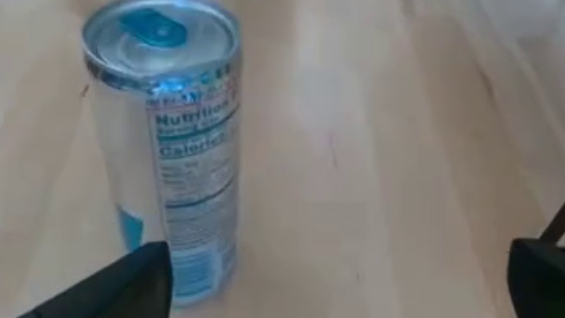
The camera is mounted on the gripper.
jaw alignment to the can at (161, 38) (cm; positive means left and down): (5.3, -3.8)
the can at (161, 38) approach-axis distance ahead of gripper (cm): 8.4
